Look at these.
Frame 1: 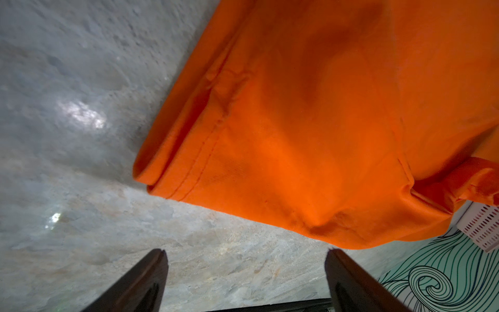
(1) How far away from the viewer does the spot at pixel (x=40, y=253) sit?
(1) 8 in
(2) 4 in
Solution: (2)
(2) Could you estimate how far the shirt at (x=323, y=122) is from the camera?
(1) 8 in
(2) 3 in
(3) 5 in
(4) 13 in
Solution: (3)
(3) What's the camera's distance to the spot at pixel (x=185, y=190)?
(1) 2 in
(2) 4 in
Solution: (2)
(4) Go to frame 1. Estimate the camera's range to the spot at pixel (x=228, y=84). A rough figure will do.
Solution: 3 in
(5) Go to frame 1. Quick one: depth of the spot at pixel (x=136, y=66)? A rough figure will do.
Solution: 3 in
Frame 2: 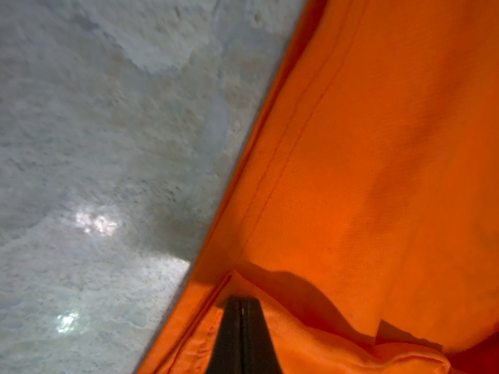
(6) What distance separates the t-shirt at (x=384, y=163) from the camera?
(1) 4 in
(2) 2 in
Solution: (1)
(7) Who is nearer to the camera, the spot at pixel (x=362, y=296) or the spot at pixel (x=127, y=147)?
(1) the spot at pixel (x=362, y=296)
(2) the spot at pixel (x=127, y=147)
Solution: (2)
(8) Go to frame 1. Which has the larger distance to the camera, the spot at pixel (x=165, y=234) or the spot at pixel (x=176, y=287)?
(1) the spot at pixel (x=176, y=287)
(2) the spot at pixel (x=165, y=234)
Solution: (1)
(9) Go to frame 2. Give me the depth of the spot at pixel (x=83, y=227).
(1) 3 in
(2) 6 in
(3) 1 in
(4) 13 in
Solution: (1)
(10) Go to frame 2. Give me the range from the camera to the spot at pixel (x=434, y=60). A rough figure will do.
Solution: 3 in
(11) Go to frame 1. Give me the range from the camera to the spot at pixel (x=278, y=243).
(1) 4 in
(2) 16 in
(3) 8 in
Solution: (3)
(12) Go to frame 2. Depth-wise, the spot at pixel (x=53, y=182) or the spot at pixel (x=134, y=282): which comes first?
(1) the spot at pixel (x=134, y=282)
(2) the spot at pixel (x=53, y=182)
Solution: (2)
